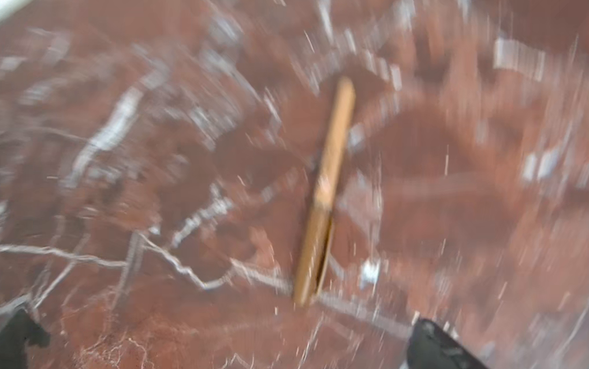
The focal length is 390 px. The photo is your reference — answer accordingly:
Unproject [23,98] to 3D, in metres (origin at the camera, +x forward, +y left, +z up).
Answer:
(0.334, 0.268, 0.077)

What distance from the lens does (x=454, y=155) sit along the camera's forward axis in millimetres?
270

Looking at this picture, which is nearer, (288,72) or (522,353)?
(522,353)

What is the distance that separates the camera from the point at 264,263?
0.281 metres

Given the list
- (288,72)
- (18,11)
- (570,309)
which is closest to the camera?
(570,309)

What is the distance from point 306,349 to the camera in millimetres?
272

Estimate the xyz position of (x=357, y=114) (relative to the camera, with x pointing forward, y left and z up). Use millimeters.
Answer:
(282, -42, 47)

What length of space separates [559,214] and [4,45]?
48.2 centimetres

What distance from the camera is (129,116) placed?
31.2 cm

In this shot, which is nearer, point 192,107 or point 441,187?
point 441,187

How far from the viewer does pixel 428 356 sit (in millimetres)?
98

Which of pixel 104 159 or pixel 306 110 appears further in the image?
pixel 104 159

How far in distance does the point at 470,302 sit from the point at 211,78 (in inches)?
8.67

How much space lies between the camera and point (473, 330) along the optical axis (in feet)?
0.852

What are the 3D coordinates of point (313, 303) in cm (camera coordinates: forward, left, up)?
(27.4, -0.9, -7.0)

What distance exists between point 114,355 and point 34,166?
171 mm

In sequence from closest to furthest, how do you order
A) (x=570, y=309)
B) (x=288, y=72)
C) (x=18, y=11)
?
(x=570, y=309) < (x=288, y=72) < (x=18, y=11)

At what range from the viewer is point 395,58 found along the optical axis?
0.282m

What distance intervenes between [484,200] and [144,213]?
234 millimetres

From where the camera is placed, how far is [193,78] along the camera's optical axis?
12.03 inches

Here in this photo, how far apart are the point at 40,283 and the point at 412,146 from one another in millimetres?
309

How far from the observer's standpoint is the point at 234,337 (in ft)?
0.916
